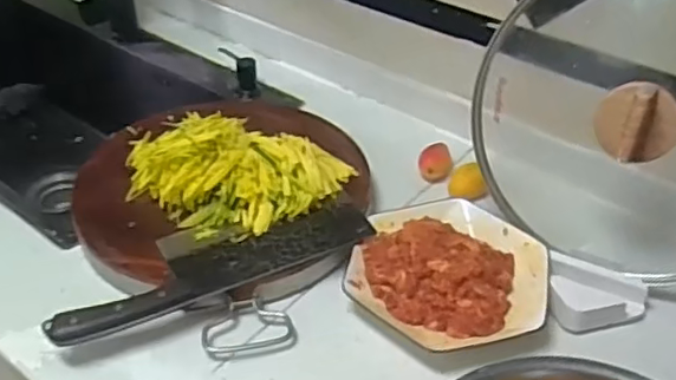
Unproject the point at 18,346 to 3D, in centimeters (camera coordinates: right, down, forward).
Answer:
(-30.3, 14.9, 67.0)

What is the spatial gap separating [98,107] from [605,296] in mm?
1098

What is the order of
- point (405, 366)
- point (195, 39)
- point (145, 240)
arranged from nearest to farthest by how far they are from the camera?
point (405, 366) → point (145, 240) → point (195, 39)

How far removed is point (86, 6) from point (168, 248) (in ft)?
1.929

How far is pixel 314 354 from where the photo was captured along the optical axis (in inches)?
26.11

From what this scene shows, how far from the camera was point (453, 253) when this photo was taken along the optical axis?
27.53 inches

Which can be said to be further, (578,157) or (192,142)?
(578,157)

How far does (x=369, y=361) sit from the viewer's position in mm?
655

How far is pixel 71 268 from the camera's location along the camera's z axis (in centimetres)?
74.2

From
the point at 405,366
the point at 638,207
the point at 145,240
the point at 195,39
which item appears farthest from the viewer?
the point at 195,39

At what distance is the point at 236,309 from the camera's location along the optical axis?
0.677m

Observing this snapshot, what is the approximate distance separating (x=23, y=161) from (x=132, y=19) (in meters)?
0.391

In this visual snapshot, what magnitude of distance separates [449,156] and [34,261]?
19.33 inches

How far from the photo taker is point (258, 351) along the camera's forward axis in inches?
26.07

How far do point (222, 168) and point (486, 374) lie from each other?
1.151 ft

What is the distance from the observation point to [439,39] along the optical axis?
34.63 inches

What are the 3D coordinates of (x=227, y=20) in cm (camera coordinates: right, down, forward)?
(-17.6, -27.1, 112.8)

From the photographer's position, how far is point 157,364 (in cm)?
64.3

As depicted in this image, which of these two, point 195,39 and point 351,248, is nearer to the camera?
point 351,248

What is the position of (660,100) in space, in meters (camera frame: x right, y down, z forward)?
(0.287, -0.080, 0.630)

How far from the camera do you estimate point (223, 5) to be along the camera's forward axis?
1.116 m

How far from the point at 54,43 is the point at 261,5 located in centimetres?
54.7

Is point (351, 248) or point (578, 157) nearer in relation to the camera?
point (351, 248)
